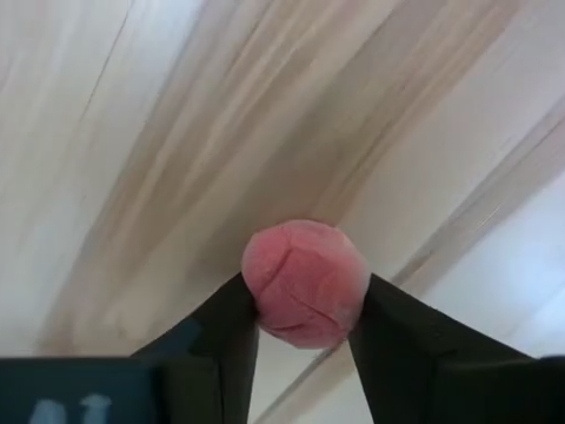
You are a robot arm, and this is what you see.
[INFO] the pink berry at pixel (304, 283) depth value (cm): 8.4
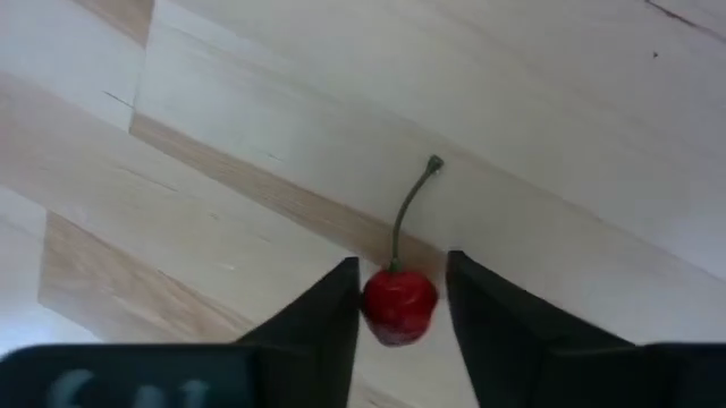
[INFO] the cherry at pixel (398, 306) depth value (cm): 9.3
